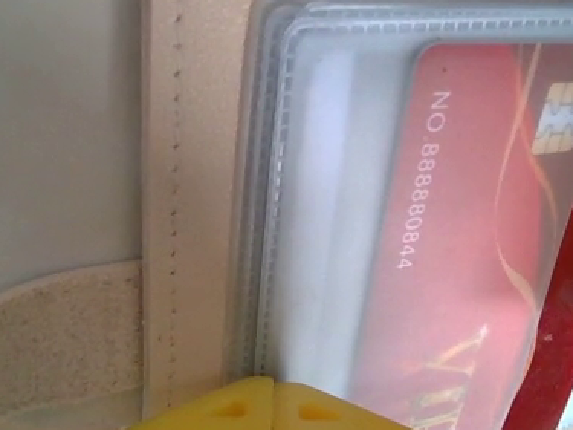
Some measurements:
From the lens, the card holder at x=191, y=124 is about 2.8 inches away.
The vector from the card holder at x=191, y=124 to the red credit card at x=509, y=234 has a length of 2.1 inches.
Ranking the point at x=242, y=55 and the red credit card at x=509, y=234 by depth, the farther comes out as the red credit card at x=509, y=234.
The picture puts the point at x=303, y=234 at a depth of 3.1 inches.
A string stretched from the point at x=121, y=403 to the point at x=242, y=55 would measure 2.1 inches.
